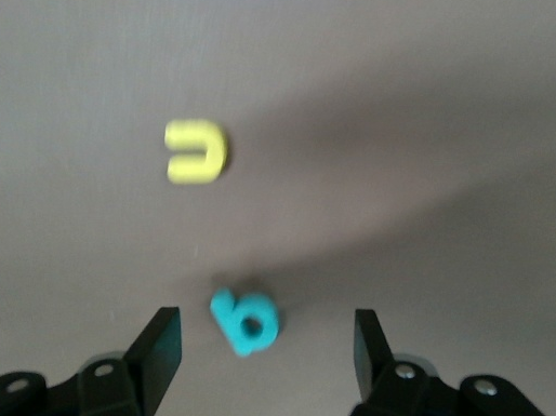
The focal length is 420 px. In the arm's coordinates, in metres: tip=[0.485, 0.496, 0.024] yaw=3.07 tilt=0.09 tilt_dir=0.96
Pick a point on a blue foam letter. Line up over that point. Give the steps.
Blue foam letter: at (248, 320)
Where the gripper would land: (277, 290)
Error right in the picture ≈ -0.014 m
Error up in the picture ≈ -0.013 m
Picture right, in the arm's axes = (cos(yaw), sin(yaw)) = (cos(3.07), sin(3.07)) = (-0.997, 0.072)
Picture up, in the arm's axes = (-sin(yaw), cos(yaw)) = (-0.072, -0.997)
Move = error right × picture right + error up × picture up = -0.014 × (-0.997, 0.072) + (-0.013) × (-0.072, -0.997) = (0.015, 0.012) m
Goal = tip + move = (0.485, 0.496) + (0.015, 0.012) = (0.500, 0.508) m
Length of the move = √(0.015² + 0.012²) = 0.019 m
Lined up before the move (within 0.02 m)? 0.019 < 0.02, so yes
